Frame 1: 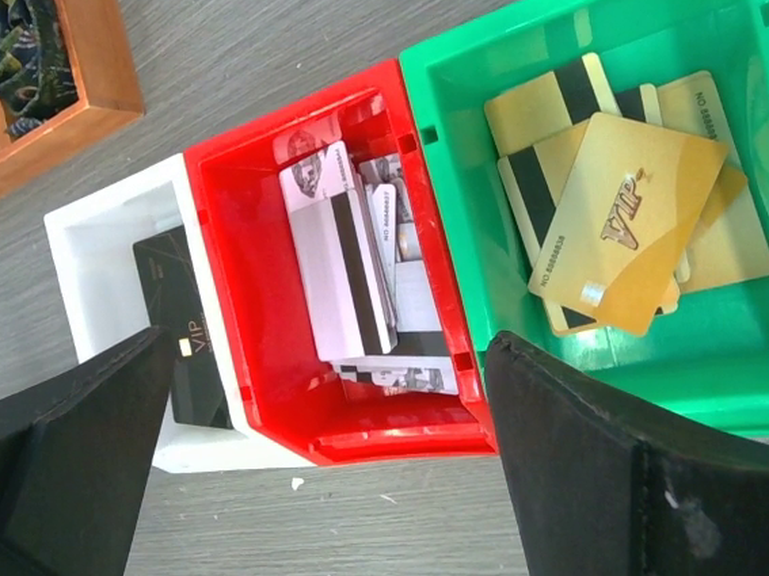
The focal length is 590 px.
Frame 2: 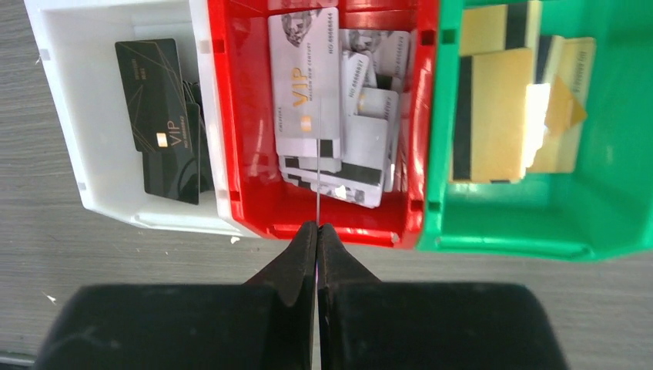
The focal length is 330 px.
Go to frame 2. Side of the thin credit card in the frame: left.
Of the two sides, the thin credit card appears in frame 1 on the right.
